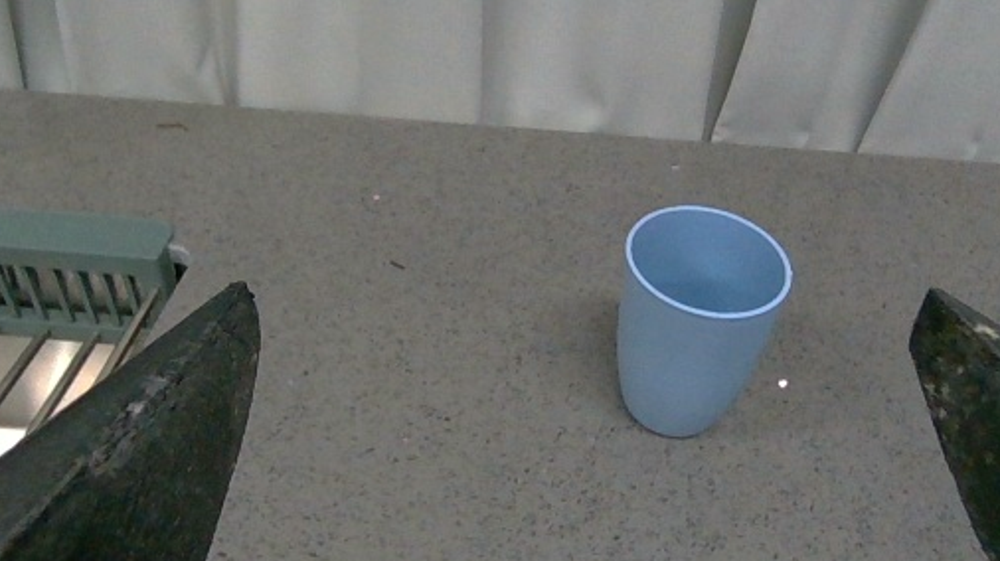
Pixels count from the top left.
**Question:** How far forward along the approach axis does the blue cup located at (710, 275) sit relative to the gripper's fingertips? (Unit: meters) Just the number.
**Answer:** 0.255

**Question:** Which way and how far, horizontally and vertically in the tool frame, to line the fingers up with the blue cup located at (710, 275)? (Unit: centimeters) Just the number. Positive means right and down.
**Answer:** 10.0, 18.7

